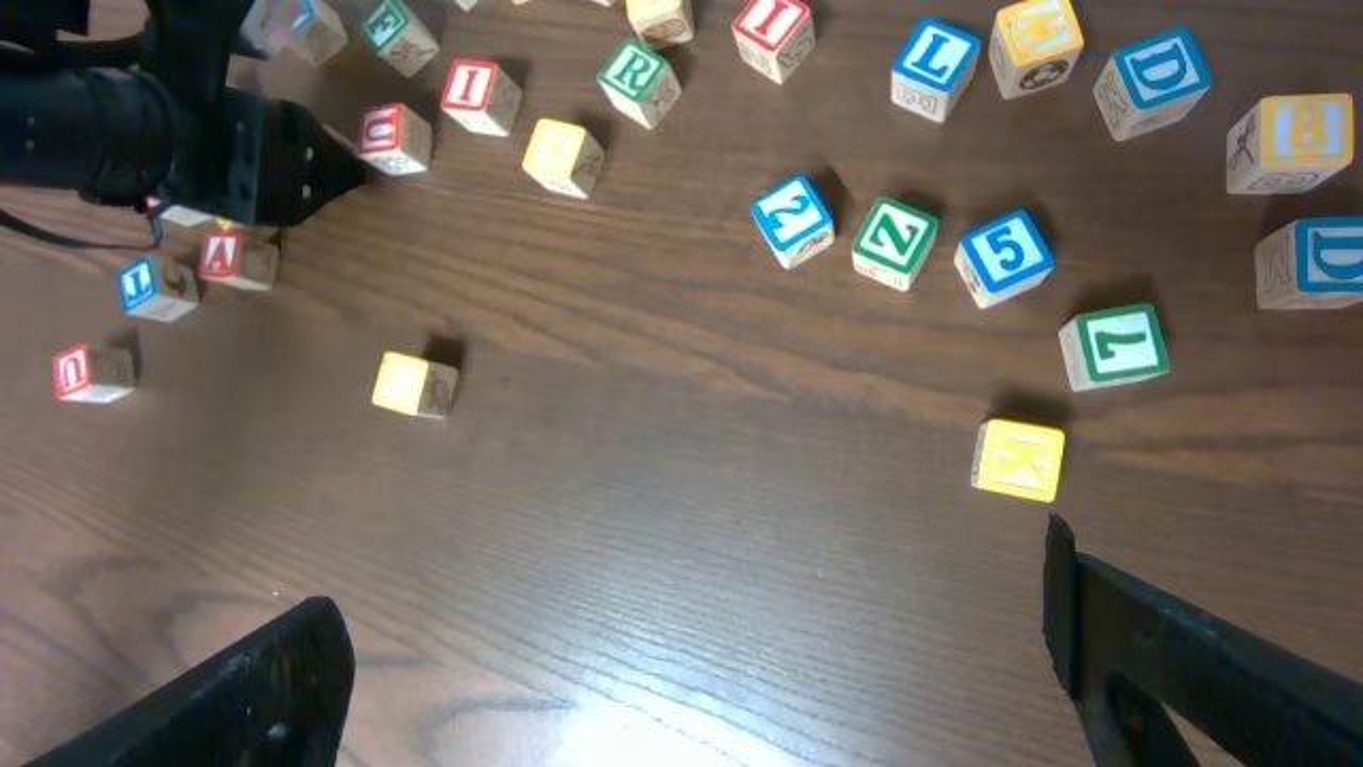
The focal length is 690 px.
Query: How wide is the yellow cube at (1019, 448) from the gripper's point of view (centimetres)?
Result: I'd say 3 centimetres.
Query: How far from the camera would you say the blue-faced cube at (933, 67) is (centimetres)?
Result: I'd estimate 32 centimetres.
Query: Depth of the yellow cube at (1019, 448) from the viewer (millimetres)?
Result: I'd estimate 292 millimetres.
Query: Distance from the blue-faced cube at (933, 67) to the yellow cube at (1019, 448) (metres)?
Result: Just about 0.18 metres.
